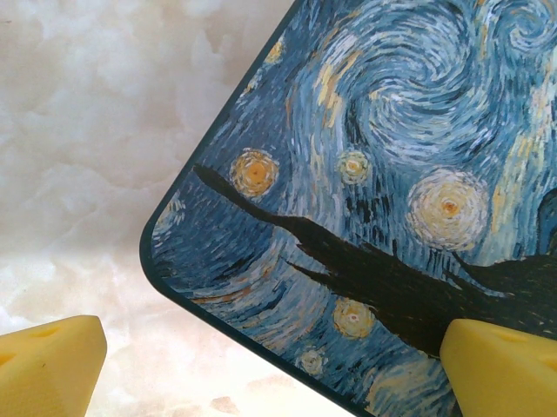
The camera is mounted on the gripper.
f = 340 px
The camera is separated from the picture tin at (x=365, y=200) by 92 mm.
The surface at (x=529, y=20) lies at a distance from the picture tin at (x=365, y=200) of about 71 mm.
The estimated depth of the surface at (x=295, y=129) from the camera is 94 mm.
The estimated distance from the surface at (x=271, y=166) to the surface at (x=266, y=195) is 8 mm.
